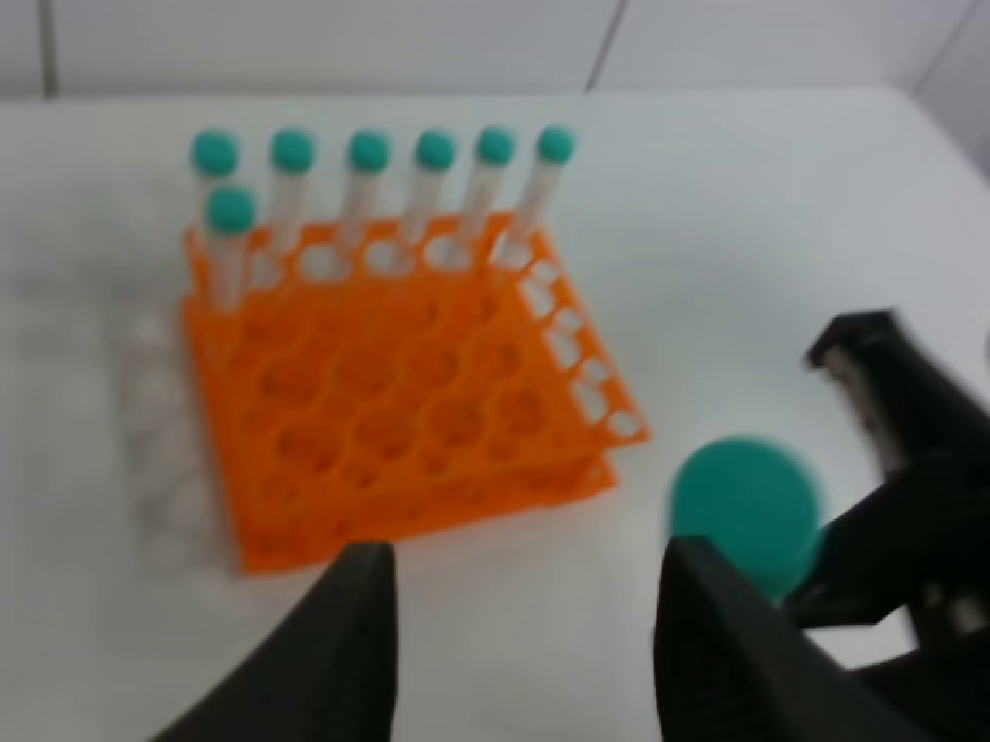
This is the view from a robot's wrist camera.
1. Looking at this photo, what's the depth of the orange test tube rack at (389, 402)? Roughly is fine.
44 centimetres
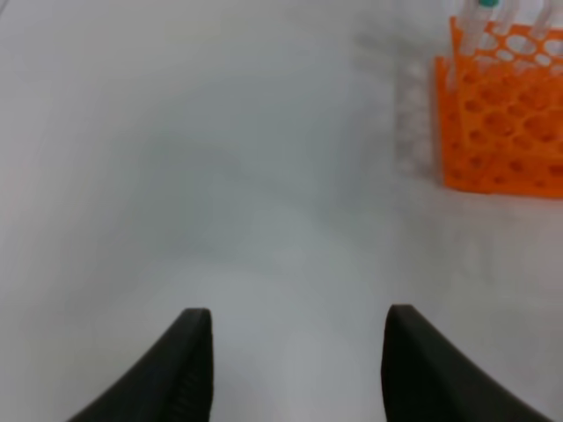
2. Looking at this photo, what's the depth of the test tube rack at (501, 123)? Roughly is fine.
44 centimetres
